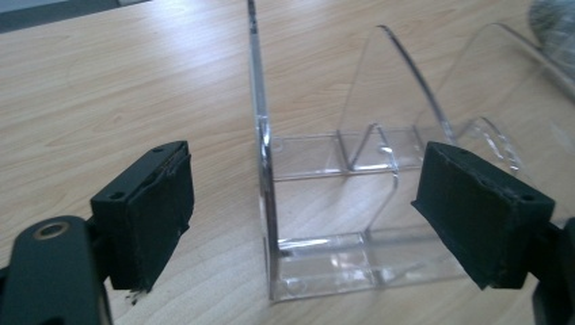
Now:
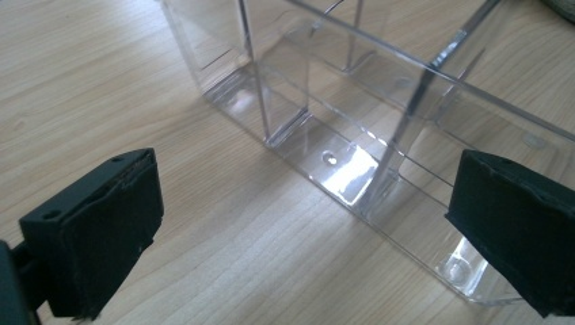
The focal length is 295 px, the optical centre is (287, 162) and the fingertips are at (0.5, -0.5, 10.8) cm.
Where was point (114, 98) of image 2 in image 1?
[194, 107]
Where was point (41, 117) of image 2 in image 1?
[134, 114]
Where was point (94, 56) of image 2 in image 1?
[176, 69]
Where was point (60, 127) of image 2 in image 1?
[150, 125]
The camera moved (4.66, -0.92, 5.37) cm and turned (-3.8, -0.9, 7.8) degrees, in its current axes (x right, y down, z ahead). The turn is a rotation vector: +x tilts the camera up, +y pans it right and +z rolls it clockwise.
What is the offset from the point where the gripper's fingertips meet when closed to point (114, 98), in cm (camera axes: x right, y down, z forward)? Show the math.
Same point in image 1: (194, 107)
Lens distortion: small
Without the rotation = (194, 107) rotated by (3.8, 0.9, -7.8) degrees = (190, 100)
Shift in x = 190 - 114 = 76 px
Pixels from centre = 190 - 287 = -97 px
Depth = (focal length × move right - pixels from centre × move ahead) / shift = (295 × 4.66 - (-97) × 5.37) / 76 = (1374.7 - (-520.89)) / 76 = 1895.59 / 76 = 24.9 cm
Right of the camera = (x - centre x) × depth / focal length = (114 - 287) × 24.9 / 295 = -14.6 cm
Down from the camera = (y - centre y) × depth / focal length = (98 - 162) × 24.9 / 295 = -5.4 cm
Offset = (right, down, depth) - fingertips = (-14.6, -5.4, 24.9) - (0.5, -0.5, 10.8) = (-15.1, -4.9, 14.1) cm
Between the fingers? no
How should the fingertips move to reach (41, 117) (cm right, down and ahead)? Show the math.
Same point in image 1: (134, 114)
Lens distortion: small
Without the rotation = (134, 114) rotated by (3.8, 0.9, -7.8) degrees = (132, 115)
Shift in x = 132 - 41 = 91 px
Pixels from centre = 132 - 287 = -155 px
Depth = (focal length × move right - pixels from centre × move ahead) / shift = (295 × 4.66 - (-155) × 5.37) / 91 = (1374.7 - (-832.35)) / 91 = 2207.05 / 91 = 24.3 cm
Right of the camera ≈ -20.5 cm
Down from the camera ≈ -3.8 cm
Offset = (right, down, depth) - fingertips = (-20.5, -3.8, 24.3) - (0.5, -0.5, 10.8) = (-21.0, -3.3, 13.5) cm
Between the fingers? no
